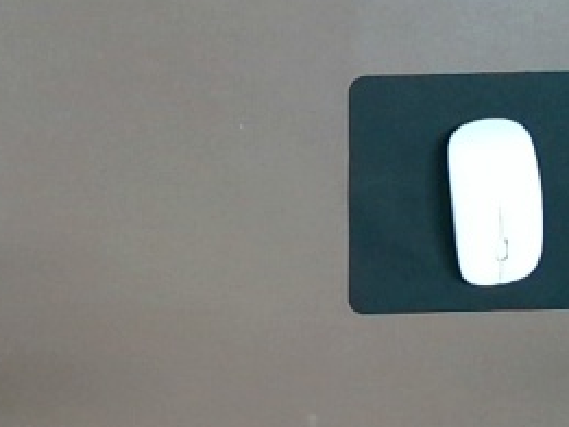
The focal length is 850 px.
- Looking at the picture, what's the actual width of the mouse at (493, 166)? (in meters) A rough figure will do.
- 0.06 meters
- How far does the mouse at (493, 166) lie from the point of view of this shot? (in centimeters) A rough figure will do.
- 55 centimeters
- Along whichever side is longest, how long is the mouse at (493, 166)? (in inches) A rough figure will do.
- 4 inches
